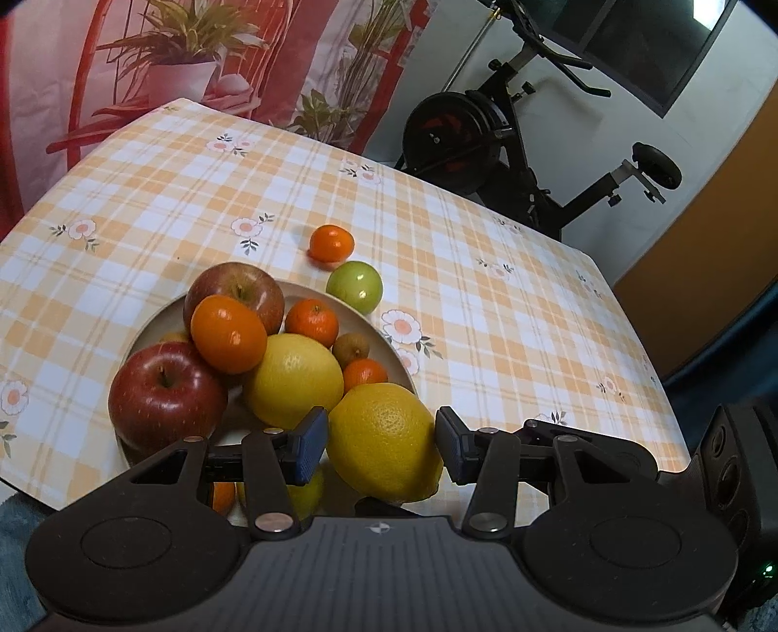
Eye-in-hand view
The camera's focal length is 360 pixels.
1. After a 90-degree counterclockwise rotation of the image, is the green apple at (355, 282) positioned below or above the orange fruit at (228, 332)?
above
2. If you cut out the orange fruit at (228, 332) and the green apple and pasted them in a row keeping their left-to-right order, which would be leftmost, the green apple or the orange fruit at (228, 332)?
the orange fruit
